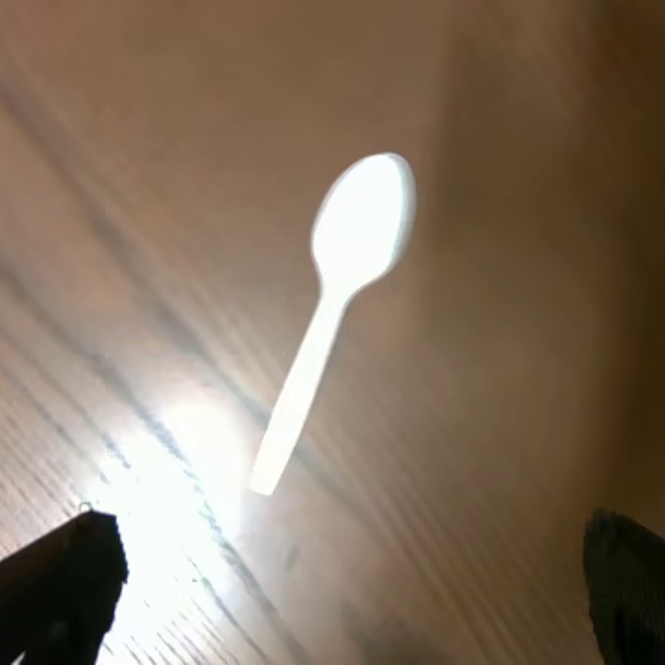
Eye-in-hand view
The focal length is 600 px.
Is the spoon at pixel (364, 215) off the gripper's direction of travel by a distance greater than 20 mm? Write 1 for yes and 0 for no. 0
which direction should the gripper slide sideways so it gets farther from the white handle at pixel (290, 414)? right
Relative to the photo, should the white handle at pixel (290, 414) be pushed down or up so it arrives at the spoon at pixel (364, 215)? up
